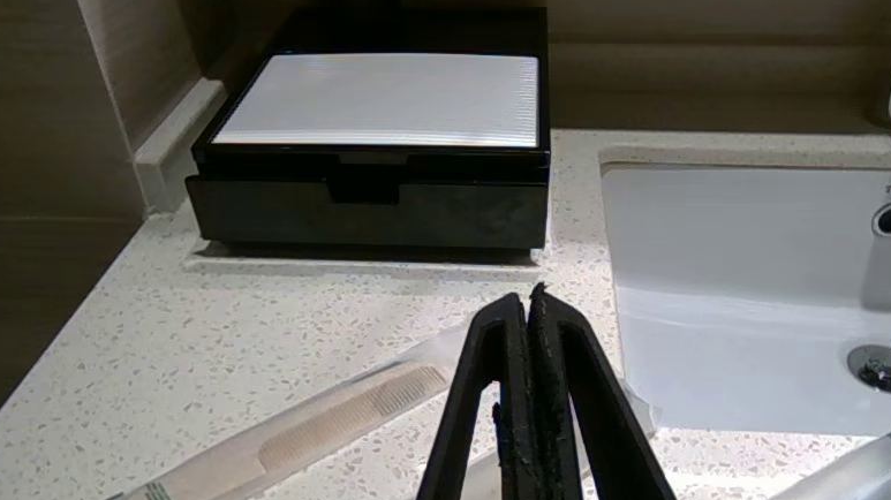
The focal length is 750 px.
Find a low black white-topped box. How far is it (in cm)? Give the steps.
Location: (375, 150)
Edge pixels: (202, 134), (548, 134)
Size in the image = 548 - 202 = 346 px
Real size: about 20.9 cm
Distance = focal length * real size / size in the image = 750 * 20.9 / 346 = 45.3 cm
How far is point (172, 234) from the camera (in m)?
0.50
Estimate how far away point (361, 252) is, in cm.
47.8
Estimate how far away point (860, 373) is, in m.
0.60
